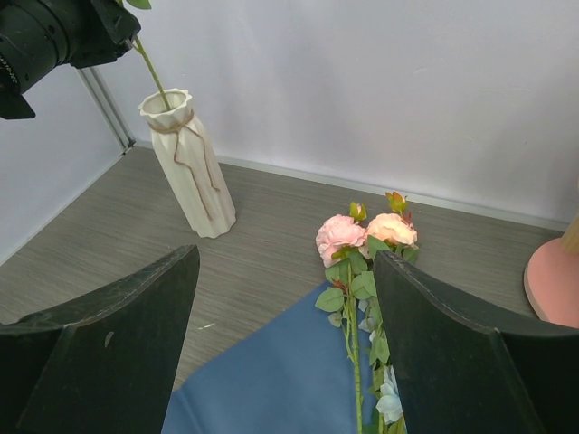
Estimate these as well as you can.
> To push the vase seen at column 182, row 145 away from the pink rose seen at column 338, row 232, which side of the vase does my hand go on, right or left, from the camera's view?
right
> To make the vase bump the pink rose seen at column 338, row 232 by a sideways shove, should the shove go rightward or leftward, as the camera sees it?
rightward
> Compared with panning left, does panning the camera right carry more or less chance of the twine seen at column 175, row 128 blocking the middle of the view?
less
